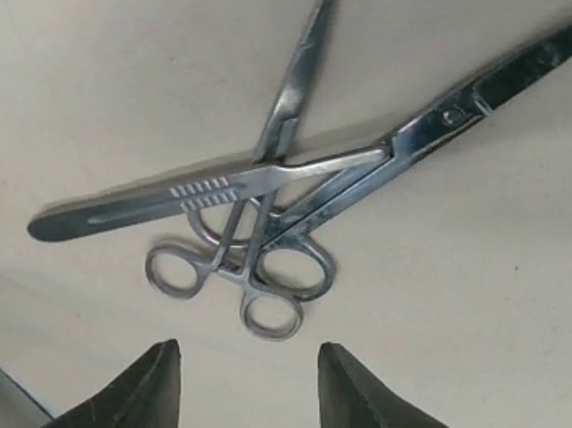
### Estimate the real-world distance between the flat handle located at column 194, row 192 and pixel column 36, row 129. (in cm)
5.3

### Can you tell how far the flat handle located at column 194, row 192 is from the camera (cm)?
19.1

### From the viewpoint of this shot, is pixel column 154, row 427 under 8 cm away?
No.

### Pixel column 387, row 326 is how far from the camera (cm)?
21.4

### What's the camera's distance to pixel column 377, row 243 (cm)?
19.0

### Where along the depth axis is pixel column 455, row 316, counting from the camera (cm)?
20.2

